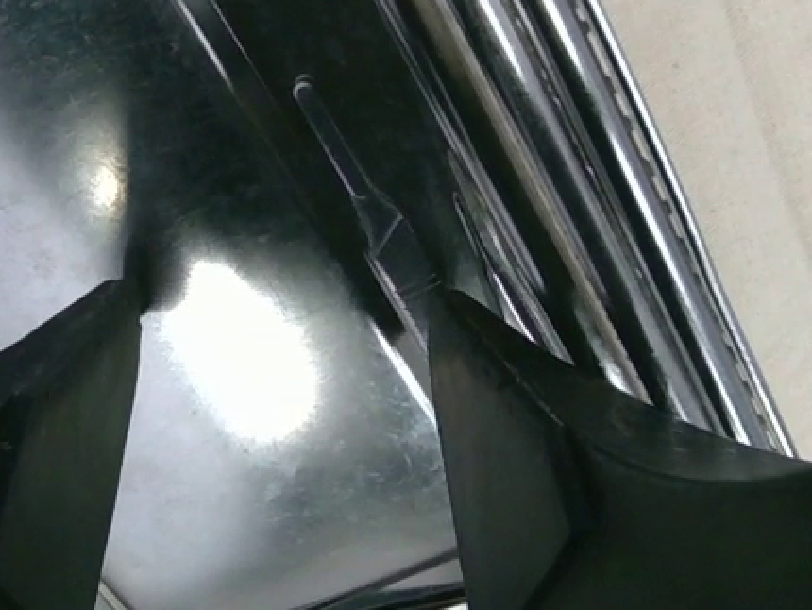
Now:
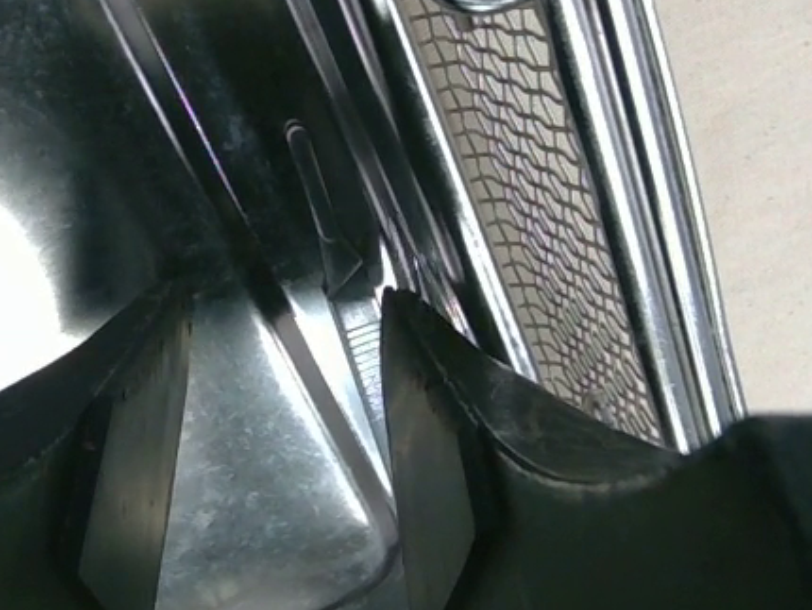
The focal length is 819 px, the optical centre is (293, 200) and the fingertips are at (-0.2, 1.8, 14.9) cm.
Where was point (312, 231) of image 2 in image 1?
[342, 186]
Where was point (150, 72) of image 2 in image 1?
[195, 8]
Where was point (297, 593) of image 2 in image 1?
[395, 545]
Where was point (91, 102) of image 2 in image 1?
[139, 44]
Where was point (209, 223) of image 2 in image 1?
[269, 163]
